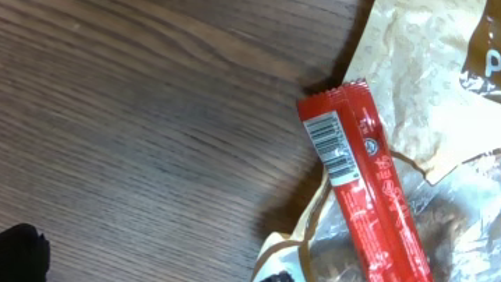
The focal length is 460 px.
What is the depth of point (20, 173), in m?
0.23
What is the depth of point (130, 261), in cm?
24.8
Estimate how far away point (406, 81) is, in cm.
19.8
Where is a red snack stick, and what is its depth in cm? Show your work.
Pixel: (339, 116)
Edge pixels: (351, 230), (407, 208)
Apparent size = sqrt((407 - 351)^2 + (230 - 208)^2) = 60 px
Real size: about 2.7 cm
Distance from the camera = focal length * real size / apparent size = 460 * 2.7 / 60 = 20.7 cm
